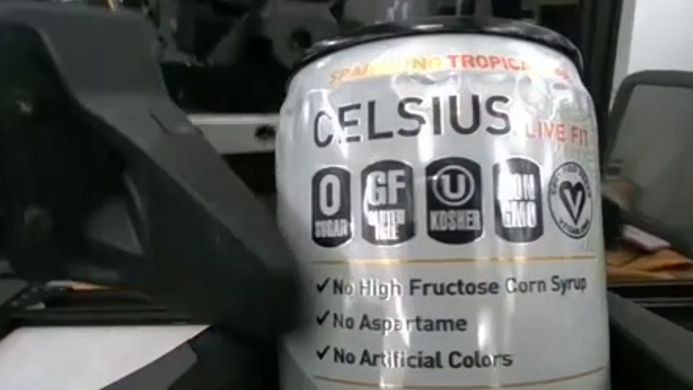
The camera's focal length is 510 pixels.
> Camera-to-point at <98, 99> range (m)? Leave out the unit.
0.095
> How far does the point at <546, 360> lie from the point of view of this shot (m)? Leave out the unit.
0.064
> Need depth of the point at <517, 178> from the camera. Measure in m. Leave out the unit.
0.067
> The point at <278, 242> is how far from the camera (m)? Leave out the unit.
0.076
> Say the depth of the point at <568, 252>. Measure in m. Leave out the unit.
0.068
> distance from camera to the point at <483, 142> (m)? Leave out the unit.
0.067
